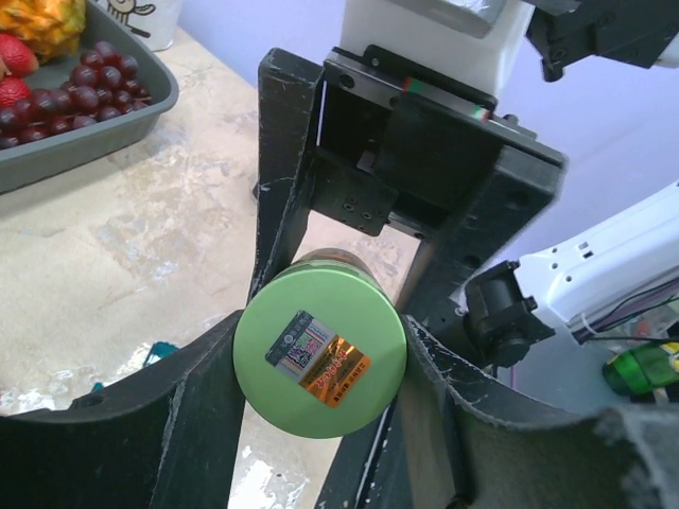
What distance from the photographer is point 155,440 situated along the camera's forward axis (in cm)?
7.3

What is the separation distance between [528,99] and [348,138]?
1.684ft

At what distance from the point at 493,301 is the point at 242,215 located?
291mm

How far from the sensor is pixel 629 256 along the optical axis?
0.353 metres

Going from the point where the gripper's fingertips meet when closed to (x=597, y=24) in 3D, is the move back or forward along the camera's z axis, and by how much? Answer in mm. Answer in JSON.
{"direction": "forward", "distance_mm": 25}

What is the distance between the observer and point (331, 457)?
36.4cm

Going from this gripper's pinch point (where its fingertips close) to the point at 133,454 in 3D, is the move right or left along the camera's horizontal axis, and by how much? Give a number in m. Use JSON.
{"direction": "left", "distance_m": 0.026}

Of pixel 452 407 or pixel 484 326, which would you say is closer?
pixel 452 407

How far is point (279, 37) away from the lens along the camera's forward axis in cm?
64.9

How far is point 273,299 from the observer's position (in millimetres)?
115

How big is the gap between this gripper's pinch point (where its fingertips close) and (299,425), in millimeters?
38

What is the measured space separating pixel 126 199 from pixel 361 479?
34.8cm

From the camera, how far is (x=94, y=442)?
0.055 meters

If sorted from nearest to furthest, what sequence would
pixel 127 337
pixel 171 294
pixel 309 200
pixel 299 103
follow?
pixel 299 103 → pixel 309 200 → pixel 127 337 → pixel 171 294

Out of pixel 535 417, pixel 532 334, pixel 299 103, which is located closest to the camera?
pixel 535 417

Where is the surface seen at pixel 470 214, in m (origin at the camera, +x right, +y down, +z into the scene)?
(0.044, -0.015, 0.145)

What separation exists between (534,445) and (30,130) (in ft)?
1.475

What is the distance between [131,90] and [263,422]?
14.27 inches

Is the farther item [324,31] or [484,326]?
[324,31]

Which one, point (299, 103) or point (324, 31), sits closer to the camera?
point (299, 103)

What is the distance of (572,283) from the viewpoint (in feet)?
1.248

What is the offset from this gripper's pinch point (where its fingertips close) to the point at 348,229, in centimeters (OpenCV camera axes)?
(1.1, -6.3, 42.4)

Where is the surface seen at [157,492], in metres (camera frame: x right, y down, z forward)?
(-0.034, 0.042, 0.074)

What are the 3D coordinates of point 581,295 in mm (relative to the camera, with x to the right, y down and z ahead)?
(219, 35, 382)

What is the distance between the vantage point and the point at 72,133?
0.340 m

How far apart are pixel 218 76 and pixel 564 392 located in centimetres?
70.1

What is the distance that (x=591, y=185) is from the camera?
62.0 centimetres
